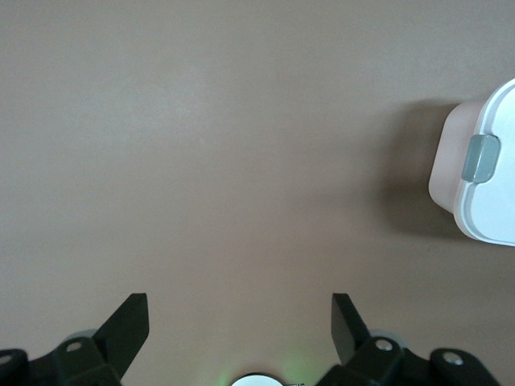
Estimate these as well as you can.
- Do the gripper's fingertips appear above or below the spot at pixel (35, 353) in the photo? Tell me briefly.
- In the photo, the gripper's fingertips are above the spot at pixel (35, 353).
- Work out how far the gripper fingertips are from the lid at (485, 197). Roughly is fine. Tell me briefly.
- Measured at the fingertips, my distance to the lid at (485, 197) is 43 centimeters.
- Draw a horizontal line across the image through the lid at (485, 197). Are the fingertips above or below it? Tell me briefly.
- In the image, the fingertips are below the lid at (485, 197).
